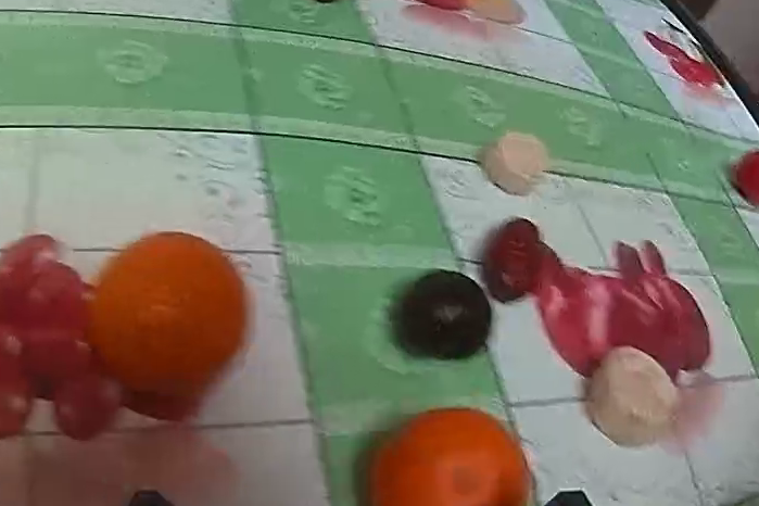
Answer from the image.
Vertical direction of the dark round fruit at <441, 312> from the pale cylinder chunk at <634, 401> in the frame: up
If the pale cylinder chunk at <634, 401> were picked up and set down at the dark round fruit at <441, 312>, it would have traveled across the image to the left.
